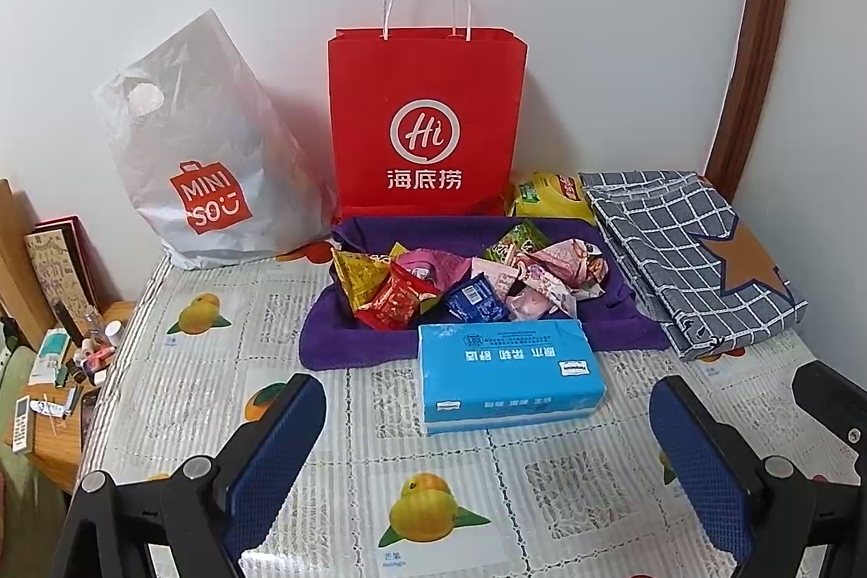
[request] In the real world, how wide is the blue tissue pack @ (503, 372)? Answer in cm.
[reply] 9.2
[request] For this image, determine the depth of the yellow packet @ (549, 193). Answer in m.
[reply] 0.620
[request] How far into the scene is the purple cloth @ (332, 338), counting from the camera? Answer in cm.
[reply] 38.1
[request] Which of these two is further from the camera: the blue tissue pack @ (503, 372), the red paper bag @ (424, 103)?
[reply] red paper bag
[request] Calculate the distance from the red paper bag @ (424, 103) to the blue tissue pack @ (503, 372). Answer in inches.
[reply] 12.5
